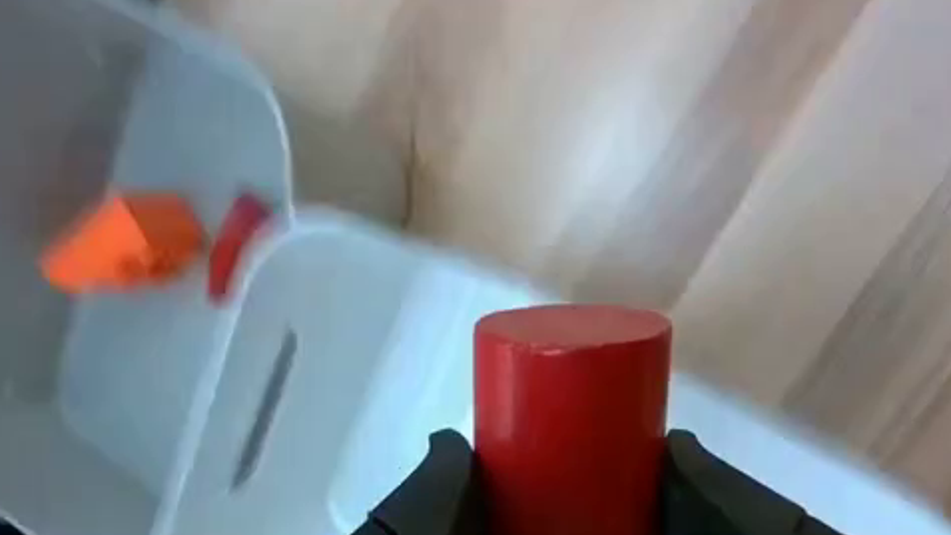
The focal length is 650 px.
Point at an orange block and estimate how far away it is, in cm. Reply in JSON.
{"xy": [130, 246], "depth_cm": 23.2}
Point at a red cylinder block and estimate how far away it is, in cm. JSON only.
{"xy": [569, 358], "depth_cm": 8.3}
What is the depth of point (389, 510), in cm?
7.6
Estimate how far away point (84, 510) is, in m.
0.252
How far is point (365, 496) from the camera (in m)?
0.245
